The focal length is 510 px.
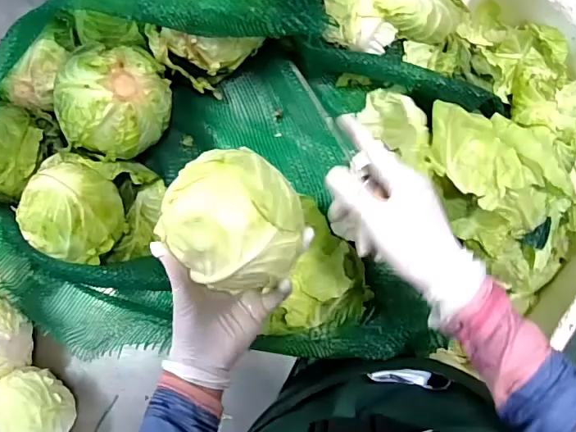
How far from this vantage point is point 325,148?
627 millimetres

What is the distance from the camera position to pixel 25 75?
0.596m

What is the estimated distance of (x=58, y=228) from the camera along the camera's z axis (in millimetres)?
543

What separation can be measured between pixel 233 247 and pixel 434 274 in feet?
0.498

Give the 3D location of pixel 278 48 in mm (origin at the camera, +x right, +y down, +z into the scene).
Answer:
(-12, -217, 632)

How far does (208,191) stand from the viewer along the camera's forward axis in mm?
366

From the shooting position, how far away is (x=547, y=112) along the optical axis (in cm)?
59.2

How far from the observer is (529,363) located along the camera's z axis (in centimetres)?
33.8

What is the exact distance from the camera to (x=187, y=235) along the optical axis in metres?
0.370

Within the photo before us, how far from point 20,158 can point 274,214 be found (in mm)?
411

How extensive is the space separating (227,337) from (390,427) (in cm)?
16.3

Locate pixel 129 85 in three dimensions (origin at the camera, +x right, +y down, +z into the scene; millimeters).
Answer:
(-187, -152, 556)

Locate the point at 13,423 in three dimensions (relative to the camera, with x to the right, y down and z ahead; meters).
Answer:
(-0.350, 0.276, 0.541)

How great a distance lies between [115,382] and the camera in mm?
661

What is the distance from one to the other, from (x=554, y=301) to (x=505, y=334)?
1.541 feet

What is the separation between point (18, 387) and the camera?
0.558 meters
